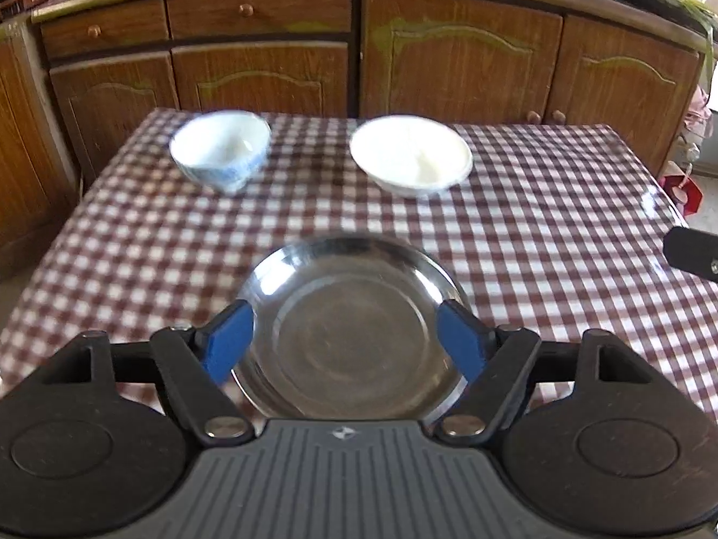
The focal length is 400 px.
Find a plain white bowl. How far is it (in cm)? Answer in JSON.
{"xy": [410, 157], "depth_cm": 54.5}
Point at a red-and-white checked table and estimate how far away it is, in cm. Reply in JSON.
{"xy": [563, 224], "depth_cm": 47.1}
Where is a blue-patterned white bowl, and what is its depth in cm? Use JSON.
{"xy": [219, 148], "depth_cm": 53.3}
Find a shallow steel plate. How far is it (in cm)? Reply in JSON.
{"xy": [353, 327], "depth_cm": 36.3}
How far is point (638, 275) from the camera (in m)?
0.397
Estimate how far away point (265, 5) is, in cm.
66.3
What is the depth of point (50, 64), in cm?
74.0
